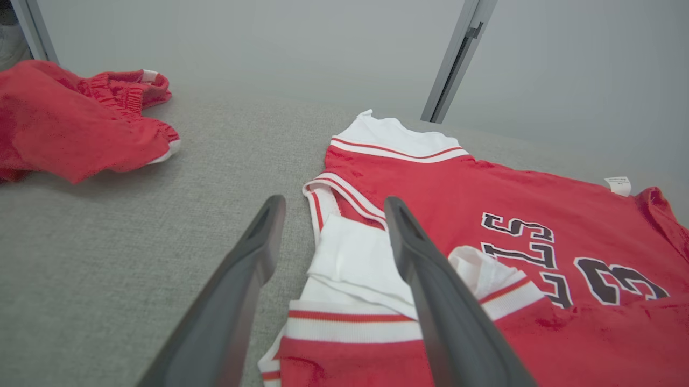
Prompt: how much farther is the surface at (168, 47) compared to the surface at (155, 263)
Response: 47.2 cm

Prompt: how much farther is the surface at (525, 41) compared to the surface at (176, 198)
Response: 40.4 cm

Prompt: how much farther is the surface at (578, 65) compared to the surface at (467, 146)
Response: 26.9 cm

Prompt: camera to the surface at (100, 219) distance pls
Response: 18.1 cm

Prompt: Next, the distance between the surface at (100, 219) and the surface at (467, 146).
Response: 39.8 cm

